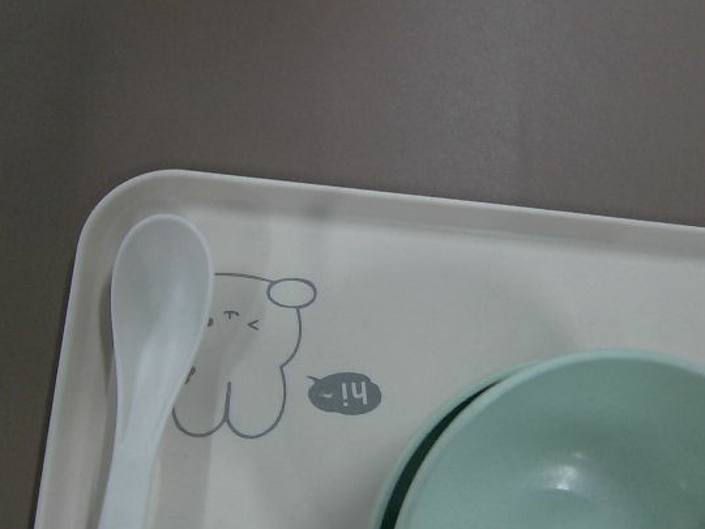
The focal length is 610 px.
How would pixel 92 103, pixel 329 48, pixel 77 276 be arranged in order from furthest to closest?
pixel 329 48 > pixel 92 103 > pixel 77 276

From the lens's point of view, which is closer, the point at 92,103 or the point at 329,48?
the point at 92,103

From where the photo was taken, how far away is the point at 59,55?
0.250m

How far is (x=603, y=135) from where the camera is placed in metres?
0.278

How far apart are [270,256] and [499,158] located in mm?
109

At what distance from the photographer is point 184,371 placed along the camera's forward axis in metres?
0.216

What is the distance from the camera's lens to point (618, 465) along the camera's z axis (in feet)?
0.656

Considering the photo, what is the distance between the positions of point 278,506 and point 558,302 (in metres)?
0.140

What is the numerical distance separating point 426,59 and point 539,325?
0.127 metres

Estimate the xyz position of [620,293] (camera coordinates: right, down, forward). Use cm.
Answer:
(11.5, 1.2, 26.2)

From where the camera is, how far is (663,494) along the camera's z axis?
0.198 m

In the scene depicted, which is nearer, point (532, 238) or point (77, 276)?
point (77, 276)

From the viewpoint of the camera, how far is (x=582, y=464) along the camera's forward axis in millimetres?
202

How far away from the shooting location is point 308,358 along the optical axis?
0.776ft

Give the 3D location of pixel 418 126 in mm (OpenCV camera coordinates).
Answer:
(29, -60, 266)

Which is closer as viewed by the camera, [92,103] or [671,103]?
[92,103]

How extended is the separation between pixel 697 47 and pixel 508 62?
9.8cm

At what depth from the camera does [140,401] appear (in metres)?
0.210

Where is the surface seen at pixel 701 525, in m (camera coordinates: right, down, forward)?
(0.113, 0.084, 0.194)

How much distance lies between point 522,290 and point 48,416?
191 mm

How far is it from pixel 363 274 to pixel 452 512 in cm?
9.8

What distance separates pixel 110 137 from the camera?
0.805 ft

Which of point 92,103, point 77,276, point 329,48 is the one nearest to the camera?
point 77,276
